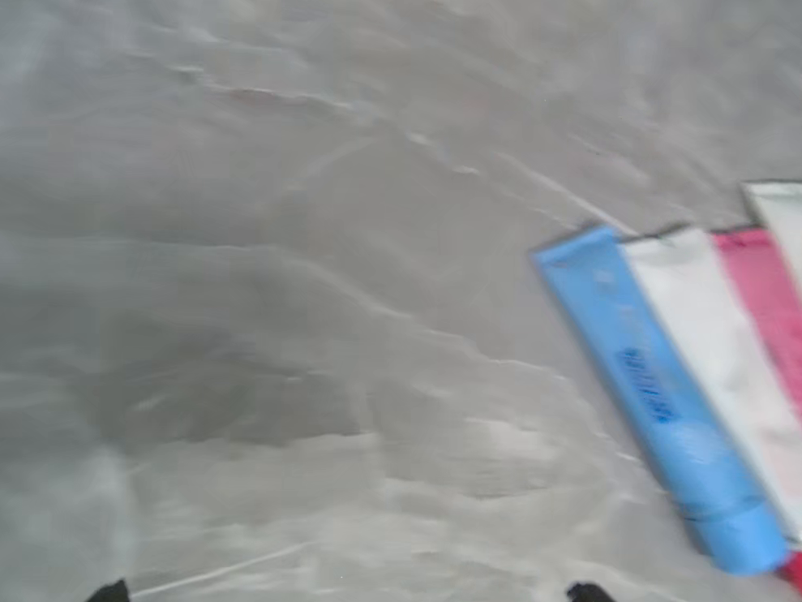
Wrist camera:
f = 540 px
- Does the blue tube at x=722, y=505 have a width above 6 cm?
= Nope
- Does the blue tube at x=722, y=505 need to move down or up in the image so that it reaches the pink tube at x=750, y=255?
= up
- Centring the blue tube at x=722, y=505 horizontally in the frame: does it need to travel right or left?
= left
